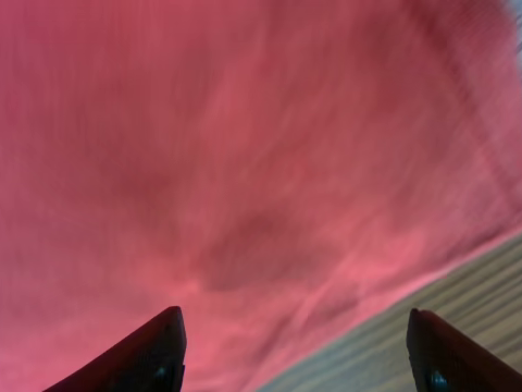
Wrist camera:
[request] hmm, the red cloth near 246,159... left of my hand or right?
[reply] left
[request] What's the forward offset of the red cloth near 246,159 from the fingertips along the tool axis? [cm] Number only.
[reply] 1.2
